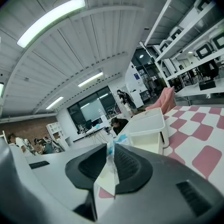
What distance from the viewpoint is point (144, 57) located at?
449.3 centimetres

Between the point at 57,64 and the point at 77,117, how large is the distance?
3.841 meters

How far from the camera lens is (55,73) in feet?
5.458

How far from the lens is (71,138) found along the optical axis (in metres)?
4.355

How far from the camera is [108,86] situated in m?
4.505

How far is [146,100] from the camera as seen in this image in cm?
432.9

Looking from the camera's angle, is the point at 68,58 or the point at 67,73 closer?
the point at 68,58

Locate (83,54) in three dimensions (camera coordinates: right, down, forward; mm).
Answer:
(-929, -1866, 1632)

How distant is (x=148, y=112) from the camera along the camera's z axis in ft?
1.343

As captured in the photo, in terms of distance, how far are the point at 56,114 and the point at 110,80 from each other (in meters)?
4.967

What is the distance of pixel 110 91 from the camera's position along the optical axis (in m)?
4.470

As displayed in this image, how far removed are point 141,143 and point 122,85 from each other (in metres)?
4.666

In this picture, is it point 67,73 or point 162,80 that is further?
point 162,80

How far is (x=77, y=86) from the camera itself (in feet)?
11.082

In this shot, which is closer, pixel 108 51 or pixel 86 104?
pixel 108 51

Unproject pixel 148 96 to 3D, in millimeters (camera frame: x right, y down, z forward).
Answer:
(2624, -1110, 4317)

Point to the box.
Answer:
[147, 141]

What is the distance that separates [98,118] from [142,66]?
17.919 feet
